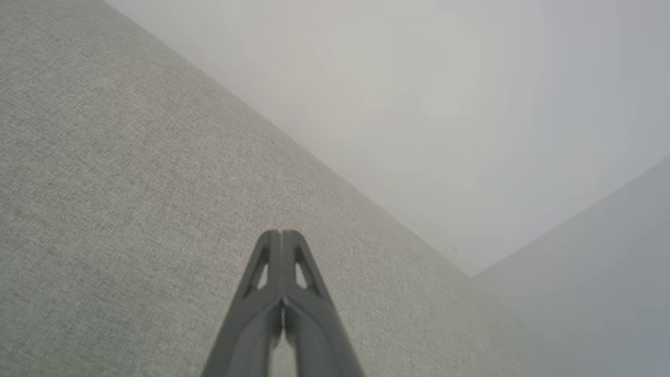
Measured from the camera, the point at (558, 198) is 76.4 centimetres away.
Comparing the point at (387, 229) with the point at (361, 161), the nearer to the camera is the point at (387, 229).
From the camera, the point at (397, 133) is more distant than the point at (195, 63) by 9.1 centimetres.
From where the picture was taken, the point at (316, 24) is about 56.5 centimetres away.
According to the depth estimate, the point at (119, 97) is 26.3 centimetres from the camera.
